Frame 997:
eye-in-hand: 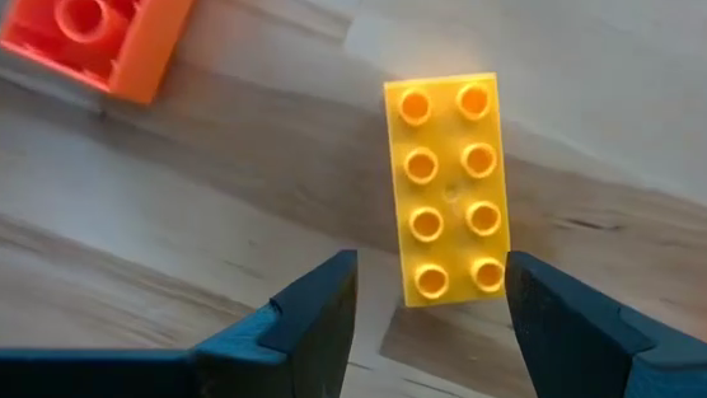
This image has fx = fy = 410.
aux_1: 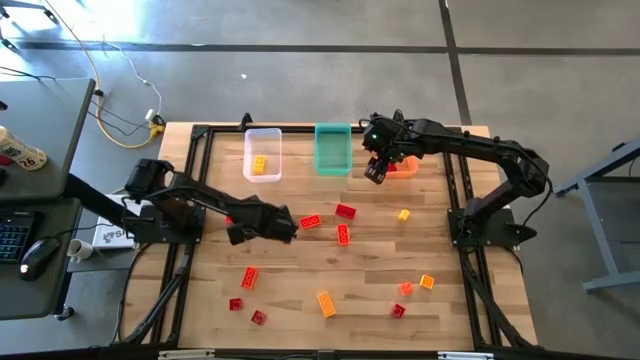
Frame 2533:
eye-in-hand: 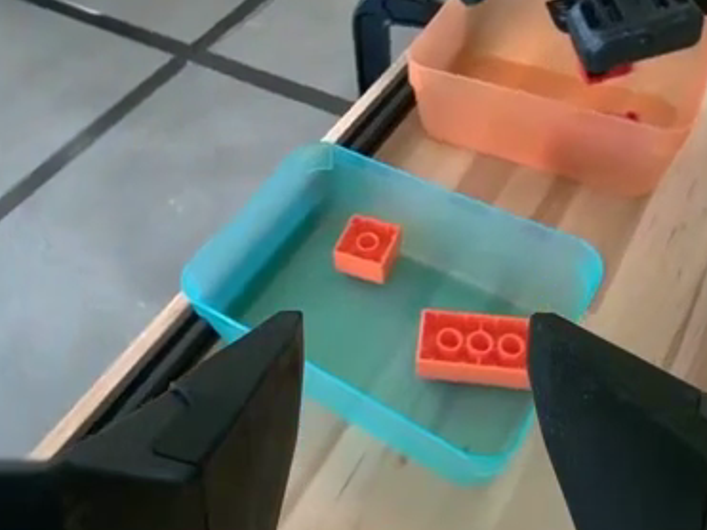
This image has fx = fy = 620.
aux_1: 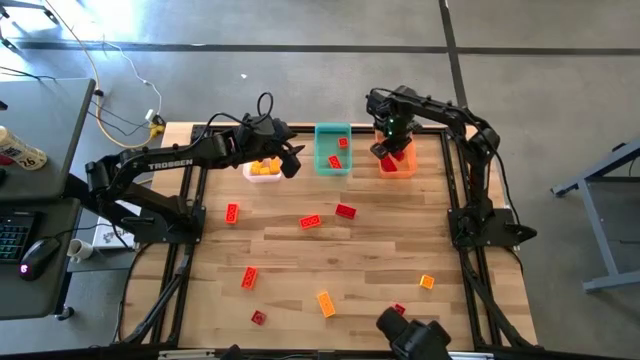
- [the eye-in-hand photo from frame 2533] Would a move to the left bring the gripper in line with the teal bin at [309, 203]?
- Yes
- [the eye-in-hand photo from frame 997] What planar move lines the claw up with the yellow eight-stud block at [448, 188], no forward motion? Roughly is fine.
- Right: 0.00 m, then up: 0.02 m
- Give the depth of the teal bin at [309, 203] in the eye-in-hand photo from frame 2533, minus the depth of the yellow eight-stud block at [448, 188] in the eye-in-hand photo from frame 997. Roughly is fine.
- 0.28 m
